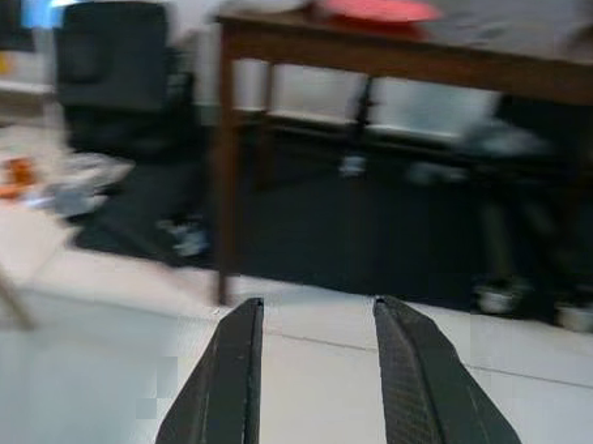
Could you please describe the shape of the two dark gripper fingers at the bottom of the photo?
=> They are long and tapered, narrowing towards their tips.
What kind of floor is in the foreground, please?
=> A pale, tiled floor.
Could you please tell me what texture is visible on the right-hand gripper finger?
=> Fine ridges.
Is the surface at <224, 409> at a shallower depth than the red plate at pixel <380, 7>? True or false?
=> True.
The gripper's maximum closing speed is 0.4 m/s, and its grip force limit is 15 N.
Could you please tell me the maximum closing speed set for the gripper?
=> 0.4 m/s
